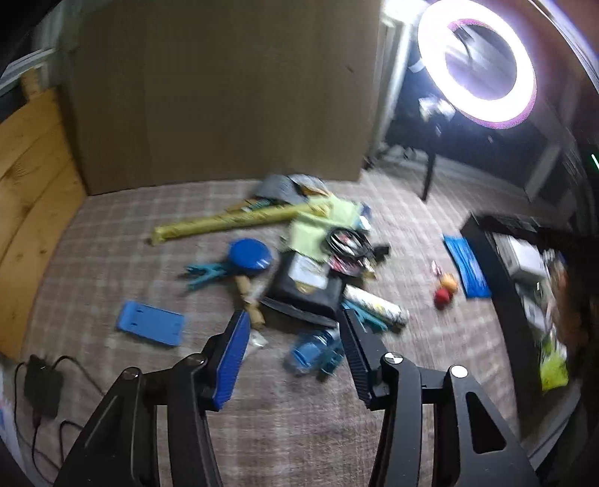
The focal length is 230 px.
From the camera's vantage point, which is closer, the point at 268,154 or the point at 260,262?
the point at 260,262

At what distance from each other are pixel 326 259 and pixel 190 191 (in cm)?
24.7

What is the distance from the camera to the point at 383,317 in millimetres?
229

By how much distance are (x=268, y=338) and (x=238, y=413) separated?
0.08m

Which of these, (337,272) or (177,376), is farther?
(337,272)

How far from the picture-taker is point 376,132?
42.7 centimetres

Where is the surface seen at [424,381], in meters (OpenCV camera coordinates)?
(0.046, 0.045, 0.063)

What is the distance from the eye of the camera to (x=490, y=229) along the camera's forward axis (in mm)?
319

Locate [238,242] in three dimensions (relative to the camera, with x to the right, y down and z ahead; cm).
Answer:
(-6.6, -1.3, 26.0)

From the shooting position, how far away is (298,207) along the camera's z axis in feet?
1.02

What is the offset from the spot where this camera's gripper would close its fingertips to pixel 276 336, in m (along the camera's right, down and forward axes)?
(-0.018, 0.046, 0.085)

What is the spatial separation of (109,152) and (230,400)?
1.425 ft

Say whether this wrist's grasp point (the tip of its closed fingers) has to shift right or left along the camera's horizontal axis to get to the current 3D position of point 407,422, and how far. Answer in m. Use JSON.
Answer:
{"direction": "right", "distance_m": 0.030}

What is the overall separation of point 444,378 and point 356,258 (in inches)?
8.20

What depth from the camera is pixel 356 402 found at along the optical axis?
178 millimetres

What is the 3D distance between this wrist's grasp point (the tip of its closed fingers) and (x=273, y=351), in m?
0.10

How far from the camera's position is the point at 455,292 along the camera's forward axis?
0.25m

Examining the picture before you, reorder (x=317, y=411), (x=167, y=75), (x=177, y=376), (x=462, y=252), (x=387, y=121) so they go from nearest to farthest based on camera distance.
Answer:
1. (x=177, y=376)
2. (x=317, y=411)
3. (x=167, y=75)
4. (x=462, y=252)
5. (x=387, y=121)

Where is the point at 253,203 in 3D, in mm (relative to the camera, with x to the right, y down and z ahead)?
(-59, -70, 314)

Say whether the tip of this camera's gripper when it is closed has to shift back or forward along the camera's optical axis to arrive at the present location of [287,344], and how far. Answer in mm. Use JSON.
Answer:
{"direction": "forward", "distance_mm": 80}

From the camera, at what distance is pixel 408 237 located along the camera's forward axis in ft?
1.06

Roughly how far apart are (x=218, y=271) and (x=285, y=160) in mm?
220

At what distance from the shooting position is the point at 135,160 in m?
0.31

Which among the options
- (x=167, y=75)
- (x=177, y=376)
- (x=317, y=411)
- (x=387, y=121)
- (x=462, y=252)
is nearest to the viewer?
(x=177, y=376)

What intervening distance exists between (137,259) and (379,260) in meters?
0.32

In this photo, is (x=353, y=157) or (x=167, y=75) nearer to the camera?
(x=167, y=75)

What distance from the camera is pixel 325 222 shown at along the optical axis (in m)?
0.30
